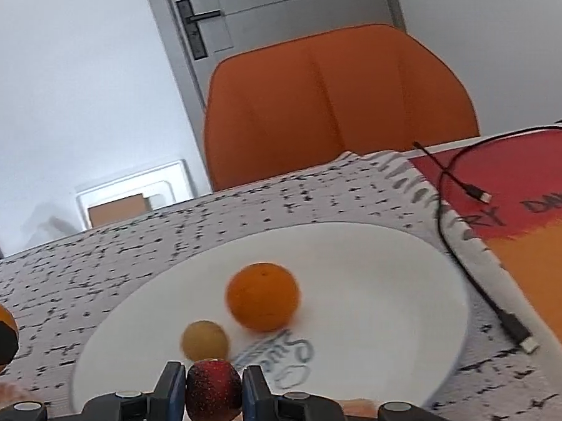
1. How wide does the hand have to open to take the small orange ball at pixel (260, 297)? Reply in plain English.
The width of the small orange ball at pixel (260, 297) is 4.1 cm.
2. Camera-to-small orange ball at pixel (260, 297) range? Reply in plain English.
The small orange ball at pixel (260, 297) lies at roughly 26.0 cm from the camera.
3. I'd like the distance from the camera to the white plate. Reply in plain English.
The depth at the white plate is 23.5 cm.
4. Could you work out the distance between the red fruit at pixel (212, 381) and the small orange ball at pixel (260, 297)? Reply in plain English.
The actual distance between the red fruit at pixel (212, 381) and the small orange ball at pixel (260, 297) is close to 13.5 cm.
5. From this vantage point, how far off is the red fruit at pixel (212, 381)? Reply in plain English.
The red fruit at pixel (212, 381) has a depth from the camera of 12.8 cm.
